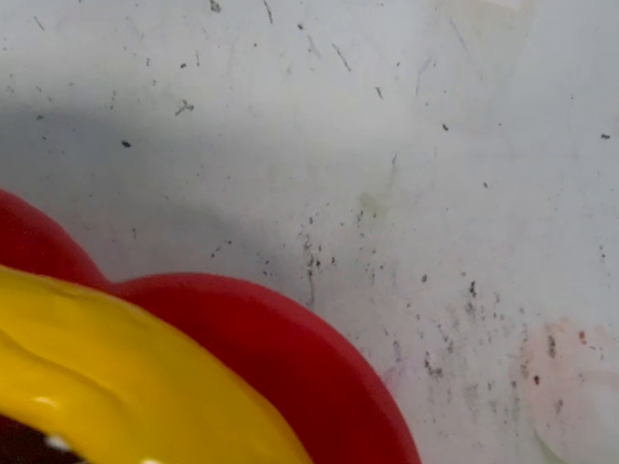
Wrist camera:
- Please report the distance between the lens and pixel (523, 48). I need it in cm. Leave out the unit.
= 18.9
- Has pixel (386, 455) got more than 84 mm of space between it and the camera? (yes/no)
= yes
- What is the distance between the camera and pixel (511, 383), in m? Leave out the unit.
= 0.162
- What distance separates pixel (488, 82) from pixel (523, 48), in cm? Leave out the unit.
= 1.6
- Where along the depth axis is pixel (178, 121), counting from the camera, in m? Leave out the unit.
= 0.179
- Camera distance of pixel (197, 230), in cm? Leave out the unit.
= 17.0
